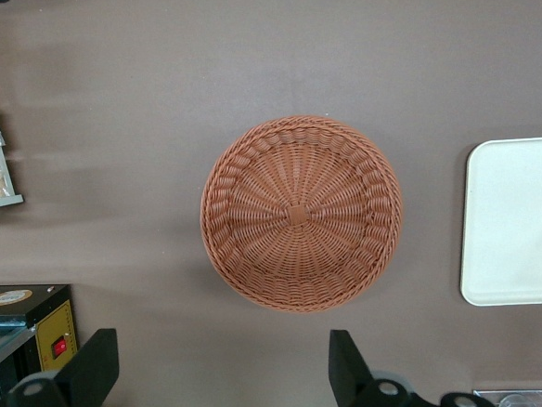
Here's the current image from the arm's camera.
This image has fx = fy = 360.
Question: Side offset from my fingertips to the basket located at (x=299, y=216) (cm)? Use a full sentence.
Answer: Laterally, the basket located at (x=299, y=216) lies away from the gripper tips by 8.7 centimetres right.

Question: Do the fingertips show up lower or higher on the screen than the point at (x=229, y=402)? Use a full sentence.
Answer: In the picture, the fingertips appear higher than the point at (x=229, y=402).

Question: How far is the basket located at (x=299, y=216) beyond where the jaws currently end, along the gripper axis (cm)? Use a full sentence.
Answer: Along the tool axis, the basket located at (x=299, y=216) sits beyond the tool tip by 40.6 centimetres.

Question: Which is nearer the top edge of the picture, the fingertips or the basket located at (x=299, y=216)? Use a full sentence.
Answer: The basket located at (x=299, y=216) is closer to the top edge than the fingertips.

